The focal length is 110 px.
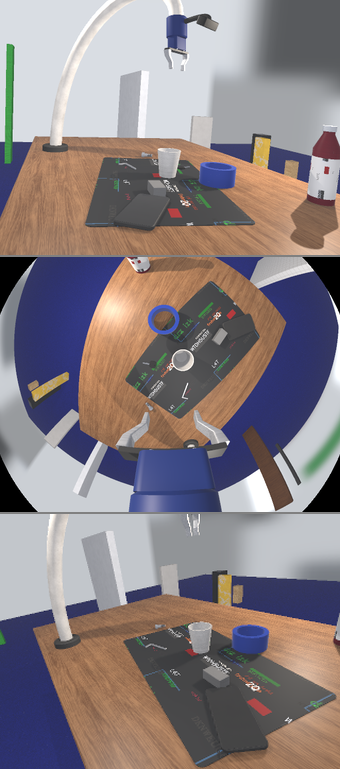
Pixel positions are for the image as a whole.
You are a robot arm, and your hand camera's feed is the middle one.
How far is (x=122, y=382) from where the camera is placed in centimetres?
46.0

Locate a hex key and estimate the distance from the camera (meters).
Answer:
[185,391], 0.462 meters

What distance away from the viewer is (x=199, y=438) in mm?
589

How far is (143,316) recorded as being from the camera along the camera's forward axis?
0.35 meters

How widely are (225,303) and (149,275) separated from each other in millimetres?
309

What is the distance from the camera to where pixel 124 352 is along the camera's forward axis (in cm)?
40.9

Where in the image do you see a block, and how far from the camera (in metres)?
(219, 336), 0.351 metres

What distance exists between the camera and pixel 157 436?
58.4 cm

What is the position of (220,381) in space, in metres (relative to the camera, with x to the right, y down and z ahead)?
(0.211, -0.012, 0.445)

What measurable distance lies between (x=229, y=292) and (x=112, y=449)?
2.50m

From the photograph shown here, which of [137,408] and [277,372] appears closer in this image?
[137,408]

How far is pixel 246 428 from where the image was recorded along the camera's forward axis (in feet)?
4.72

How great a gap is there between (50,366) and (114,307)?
184.9 cm

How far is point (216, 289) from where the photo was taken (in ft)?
0.97

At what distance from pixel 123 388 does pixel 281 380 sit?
1.93 meters

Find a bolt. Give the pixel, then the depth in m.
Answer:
[149, 406], 0.487 m

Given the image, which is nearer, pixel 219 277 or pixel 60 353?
pixel 219 277

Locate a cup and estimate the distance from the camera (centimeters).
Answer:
[183, 360], 41.1 centimeters

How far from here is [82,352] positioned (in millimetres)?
1032

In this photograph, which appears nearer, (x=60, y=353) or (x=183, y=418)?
(x=183, y=418)

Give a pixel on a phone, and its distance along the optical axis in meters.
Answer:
(238, 326), 0.343 meters

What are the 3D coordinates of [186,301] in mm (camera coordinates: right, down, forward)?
(59, -294, 327)
